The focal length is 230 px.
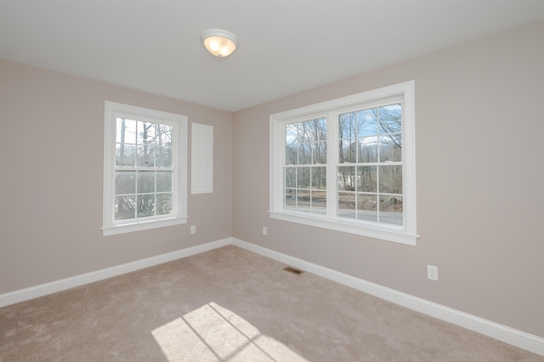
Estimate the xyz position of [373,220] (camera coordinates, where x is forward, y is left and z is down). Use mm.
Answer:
(2791, -1212, 472)

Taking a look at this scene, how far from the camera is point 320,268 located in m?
3.13

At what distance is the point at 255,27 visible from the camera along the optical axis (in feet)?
6.28

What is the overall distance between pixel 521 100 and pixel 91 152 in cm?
439

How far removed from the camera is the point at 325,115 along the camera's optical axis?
321cm

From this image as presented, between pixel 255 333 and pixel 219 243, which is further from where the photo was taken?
pixel 219 243

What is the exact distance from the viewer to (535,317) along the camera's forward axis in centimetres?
180

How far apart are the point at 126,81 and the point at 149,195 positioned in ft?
5.26

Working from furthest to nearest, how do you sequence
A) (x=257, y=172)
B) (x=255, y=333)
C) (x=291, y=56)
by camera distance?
(x=257, y=172), (x=291, y=56), (x=255, y=333)

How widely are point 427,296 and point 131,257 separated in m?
3.61

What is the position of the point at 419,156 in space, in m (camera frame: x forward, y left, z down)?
(2.35, -1.48, -0.24)

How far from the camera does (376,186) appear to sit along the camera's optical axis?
2773 mm

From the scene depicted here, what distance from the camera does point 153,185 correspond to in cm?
359

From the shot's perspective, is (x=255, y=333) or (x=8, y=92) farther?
(x=8, y=92)

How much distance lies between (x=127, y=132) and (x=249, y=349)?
313 centimetres

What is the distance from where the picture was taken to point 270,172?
3824mm

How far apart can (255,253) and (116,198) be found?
7.29 feet

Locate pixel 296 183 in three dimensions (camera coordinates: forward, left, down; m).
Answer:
(3.68, -0.38, 0.05)

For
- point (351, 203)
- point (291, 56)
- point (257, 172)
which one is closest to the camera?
point (291, 56)

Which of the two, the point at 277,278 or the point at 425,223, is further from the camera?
the point at 277,278

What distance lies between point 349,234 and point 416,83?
1.78 meters

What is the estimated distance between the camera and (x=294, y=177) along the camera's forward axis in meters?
3.71

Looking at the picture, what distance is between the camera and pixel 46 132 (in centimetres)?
262
